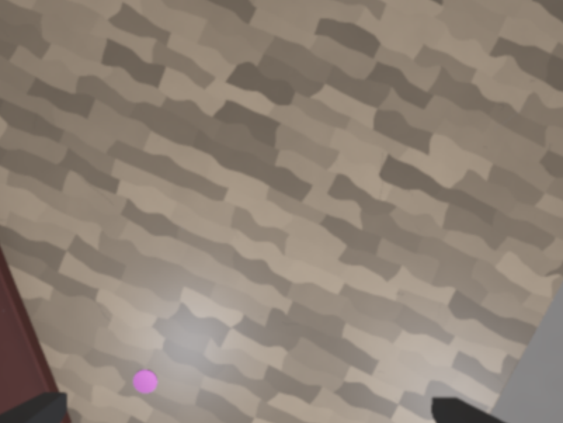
distance camera the surface at <559, 103>
Round it.
Approximately 0.44 m.
Let me know whether the coin @ <145, 381> is farther from the camera than 0.9 m.
no
Please report the distance between the lens and the surface at <318, 218>. Round it.
About 0.42 m.
What's the depth of the surface at <135, 58> in this frame? Round it.
It's about 0.40 m away.
Say how far the coin @ <145, 381> is from the surface at <381, 38>. Round it.
Just about 0.33 m.
At what distance from the camera does the surface at <72, 335> appear? Round it.
0.41 m or so.
Under 0.2 m from the camera, the surface at <395, 148>?
no
